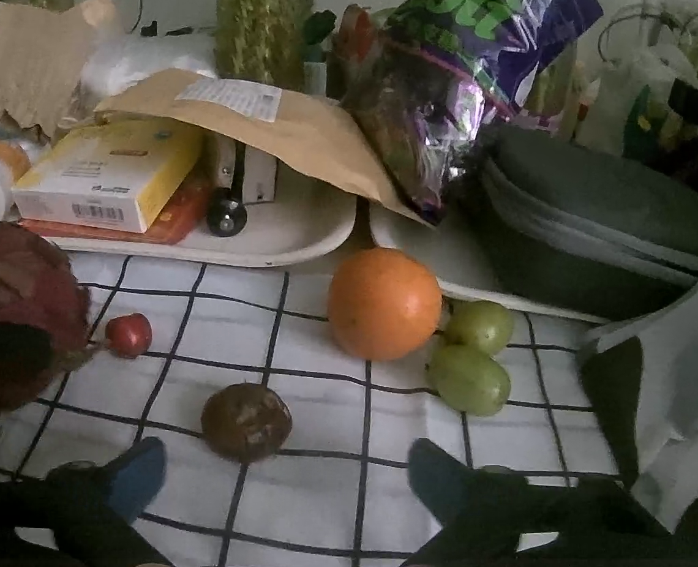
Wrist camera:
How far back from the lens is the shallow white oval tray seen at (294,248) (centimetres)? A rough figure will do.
26 centimetres.

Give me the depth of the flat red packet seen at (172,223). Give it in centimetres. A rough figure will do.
27 centimetres.

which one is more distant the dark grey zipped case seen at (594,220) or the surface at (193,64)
The surface at (193,64).

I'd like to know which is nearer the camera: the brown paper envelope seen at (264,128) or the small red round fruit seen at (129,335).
The small red round fruit.

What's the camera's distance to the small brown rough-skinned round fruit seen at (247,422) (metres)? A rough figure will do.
0.16 metres.

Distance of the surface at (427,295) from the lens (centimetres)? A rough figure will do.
20 centimetres.

